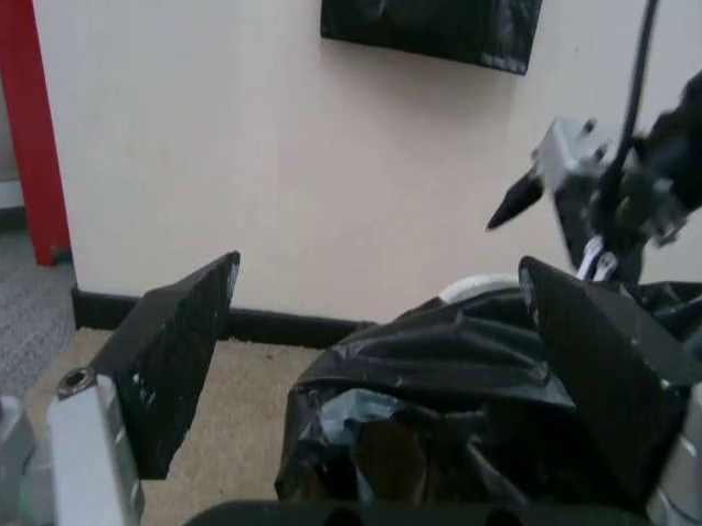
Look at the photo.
Could you check if the spot at 674,25 is closer to the camera than 0.2 m? Answer yes or no.
=> No
Which is the more distant of the spot at 139,221 and the spot at 443,476? Reply in plain English.
=> Between the spot at 443,476 and the spot at 139,221, the one that lies farther from the camera is the spot at 139,221.
How much is the distance from the spot at 443,476 to the spot at 179,372? Reply in plain English.
=> distance from the spot at 443,476 to the spot at 179,372 is roughly 0.155 m
Where along the depth axis is the spot at 114,448, counting from the camera? Reply in plain English.
=> The spot at 114,448 has a depth from the camera of 0.060 m.
